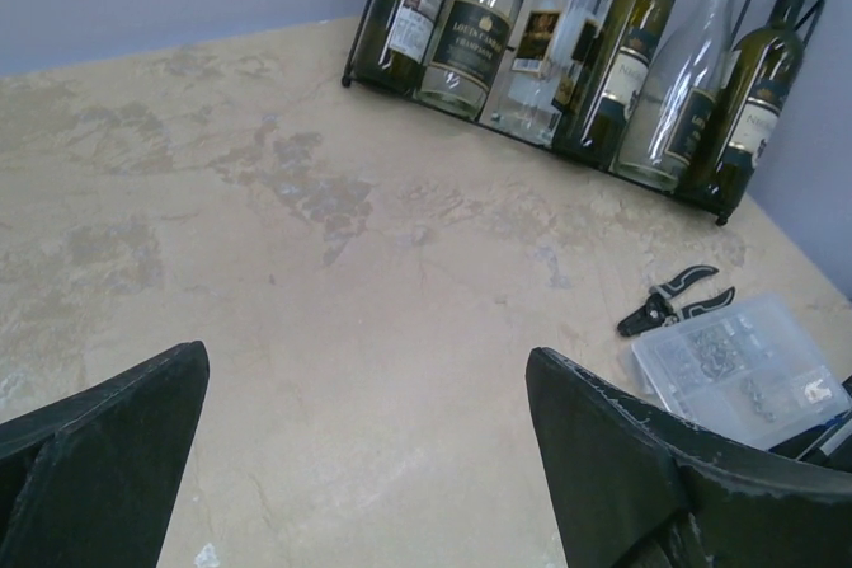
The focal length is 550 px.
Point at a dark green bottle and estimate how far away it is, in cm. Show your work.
Location: (395, 59)
Edge pixels: (370, 7), (433, 27)
Span in the image = √((433 − 370)² + (27 − 7)²) = 66 px
Actual span ≈ 7.5 cm
Depth = focal length × actual span / span in the image = 550 × 7.5 / 66 = 62.5 cm
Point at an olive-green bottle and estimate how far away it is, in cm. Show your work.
Location: (601, 104)
Edge pixels: (594, 47), (648, 69)
Span in the image = √((648 − 594)² + (69 − 47)²) = 58 px
Actual span ≈ 6.5 cm
Depth = focal length × actual span / span in the image = 550 × 6.5 / 58 = 61.6 cm
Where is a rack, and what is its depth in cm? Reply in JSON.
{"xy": [814, 1], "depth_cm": 64.5}
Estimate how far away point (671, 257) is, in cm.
64.8
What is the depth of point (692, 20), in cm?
63.2
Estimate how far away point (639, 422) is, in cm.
9.1
